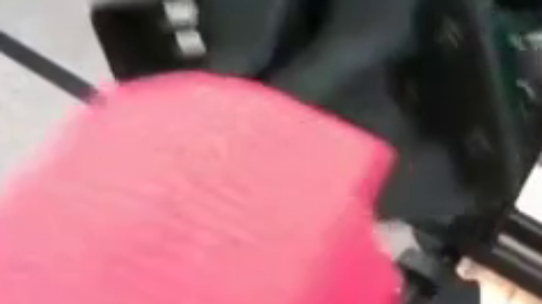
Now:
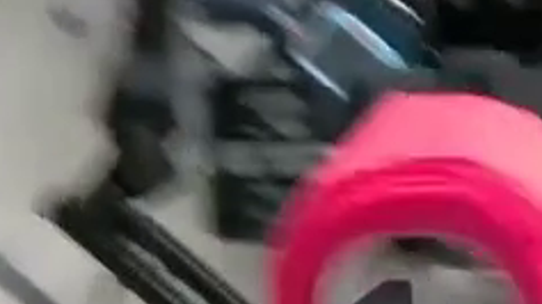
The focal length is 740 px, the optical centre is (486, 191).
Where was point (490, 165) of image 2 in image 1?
moved
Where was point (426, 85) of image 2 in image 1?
moved
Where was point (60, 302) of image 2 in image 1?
hidden
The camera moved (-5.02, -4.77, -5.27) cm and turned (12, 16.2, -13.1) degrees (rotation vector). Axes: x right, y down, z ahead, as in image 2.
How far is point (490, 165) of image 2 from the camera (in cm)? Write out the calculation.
Same point in image 1: it moved, so can't triangulate
Depth by eye ≈ 10.5 cm
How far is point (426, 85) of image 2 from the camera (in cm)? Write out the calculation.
Same point in image 1: it moved, so can't triangulate
Depth by eye ≈ 21.0 cm
